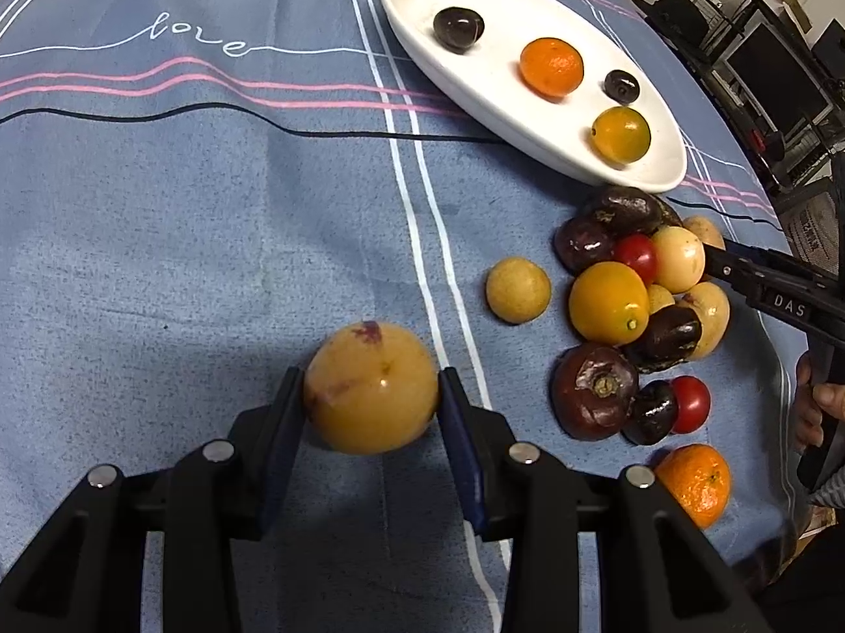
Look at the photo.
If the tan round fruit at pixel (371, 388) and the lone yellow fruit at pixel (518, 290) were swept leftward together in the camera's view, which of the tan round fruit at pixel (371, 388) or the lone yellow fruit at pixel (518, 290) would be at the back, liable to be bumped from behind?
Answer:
the lone yellow fruit
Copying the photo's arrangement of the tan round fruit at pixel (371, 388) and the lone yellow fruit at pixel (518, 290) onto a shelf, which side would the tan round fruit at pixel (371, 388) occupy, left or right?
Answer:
left
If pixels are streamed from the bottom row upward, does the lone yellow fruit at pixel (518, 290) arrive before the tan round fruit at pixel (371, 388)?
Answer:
no
